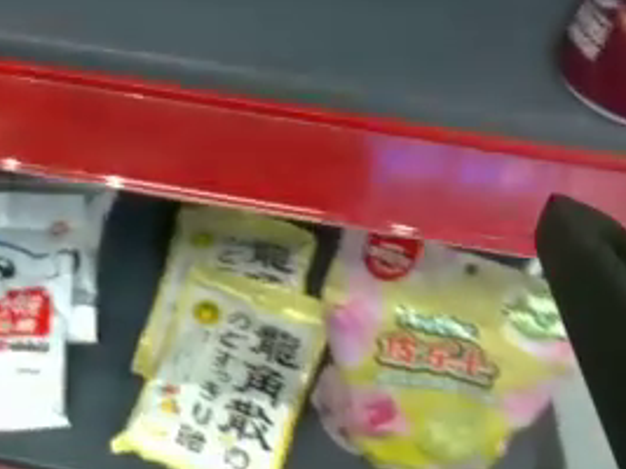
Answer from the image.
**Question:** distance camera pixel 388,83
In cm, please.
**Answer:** Approximately 27.6 centimeters.

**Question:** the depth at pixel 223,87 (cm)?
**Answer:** Approximately 26.9 centimeters.

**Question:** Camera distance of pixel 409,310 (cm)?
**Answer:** Approximately 53.5 centimeters.

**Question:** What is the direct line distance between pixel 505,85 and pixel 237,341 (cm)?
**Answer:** Approximately 40.2 centimeters.

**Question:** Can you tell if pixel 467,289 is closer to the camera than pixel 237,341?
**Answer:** Yes.

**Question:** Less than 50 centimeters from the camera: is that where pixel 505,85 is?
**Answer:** Yes.

